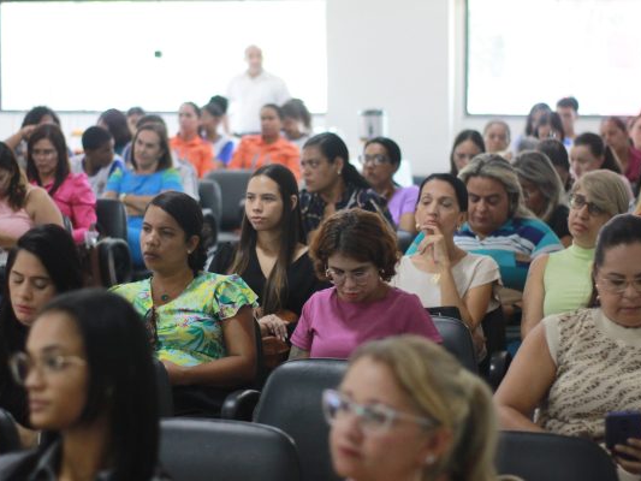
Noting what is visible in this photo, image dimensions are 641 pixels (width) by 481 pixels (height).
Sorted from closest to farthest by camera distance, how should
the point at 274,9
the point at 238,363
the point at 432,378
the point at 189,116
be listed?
the point at 432,378, the point at 238,363, the point at 189,116, the point at 274,9

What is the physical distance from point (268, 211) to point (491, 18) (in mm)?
7666

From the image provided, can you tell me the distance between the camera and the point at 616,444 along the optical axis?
98.1 inches

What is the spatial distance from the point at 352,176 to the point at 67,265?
2667mm

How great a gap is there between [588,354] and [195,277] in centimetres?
121

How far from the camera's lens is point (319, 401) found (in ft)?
9.08

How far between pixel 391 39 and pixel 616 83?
214cm

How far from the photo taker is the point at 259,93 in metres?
11.5

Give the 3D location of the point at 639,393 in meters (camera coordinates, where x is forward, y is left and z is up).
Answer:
(2.71, -0.70, -0.34)

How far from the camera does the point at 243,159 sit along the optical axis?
949cm

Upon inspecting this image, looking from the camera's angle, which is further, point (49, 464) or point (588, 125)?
point (588, 125)

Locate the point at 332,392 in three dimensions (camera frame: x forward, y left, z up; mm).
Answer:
(1673, -16, -209)

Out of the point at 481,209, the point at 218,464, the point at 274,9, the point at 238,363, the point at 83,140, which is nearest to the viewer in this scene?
the point at 218,464

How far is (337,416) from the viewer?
164 centimetres

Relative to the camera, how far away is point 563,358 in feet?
9.10

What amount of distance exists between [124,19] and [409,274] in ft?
29.0

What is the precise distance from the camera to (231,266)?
4.24 metres

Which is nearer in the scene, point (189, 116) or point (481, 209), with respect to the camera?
point (481, 209)

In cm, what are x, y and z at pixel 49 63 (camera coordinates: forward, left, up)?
(1254, 279, 183)

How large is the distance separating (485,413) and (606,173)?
2573mm

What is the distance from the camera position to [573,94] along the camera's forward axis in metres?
11.4

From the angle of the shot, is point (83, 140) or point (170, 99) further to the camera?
point (170, 99)

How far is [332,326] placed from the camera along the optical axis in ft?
11.3
